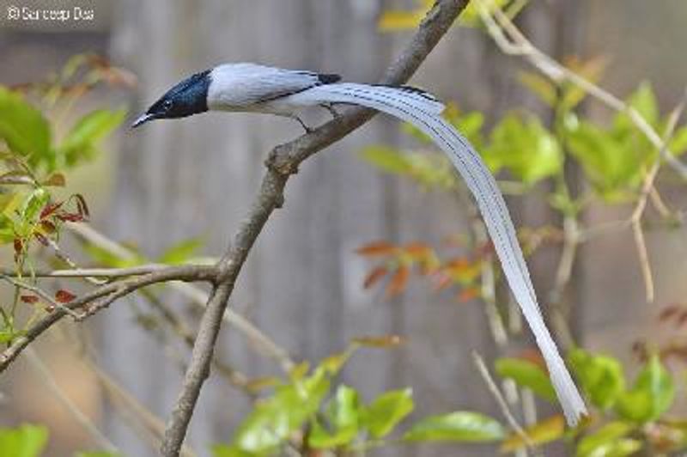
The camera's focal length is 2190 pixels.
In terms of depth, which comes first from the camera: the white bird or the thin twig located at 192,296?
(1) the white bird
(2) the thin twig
1
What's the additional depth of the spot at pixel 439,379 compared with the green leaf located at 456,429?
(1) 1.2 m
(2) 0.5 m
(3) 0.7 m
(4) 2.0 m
2
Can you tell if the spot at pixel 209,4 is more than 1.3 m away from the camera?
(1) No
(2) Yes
2
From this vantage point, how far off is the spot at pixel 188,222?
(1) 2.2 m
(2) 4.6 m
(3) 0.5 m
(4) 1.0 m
1
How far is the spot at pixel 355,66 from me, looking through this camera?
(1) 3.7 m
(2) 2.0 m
2
